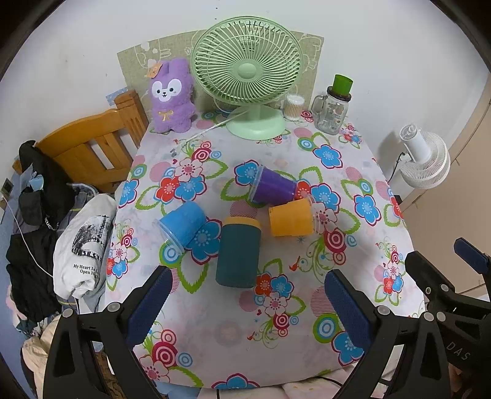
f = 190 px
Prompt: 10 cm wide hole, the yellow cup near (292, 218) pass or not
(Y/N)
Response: Y

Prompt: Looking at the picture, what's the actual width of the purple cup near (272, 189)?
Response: 8.1 cm

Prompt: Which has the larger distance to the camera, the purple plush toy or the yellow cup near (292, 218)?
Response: the purple plush toy

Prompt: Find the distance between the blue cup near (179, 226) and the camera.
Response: 29.9 cm

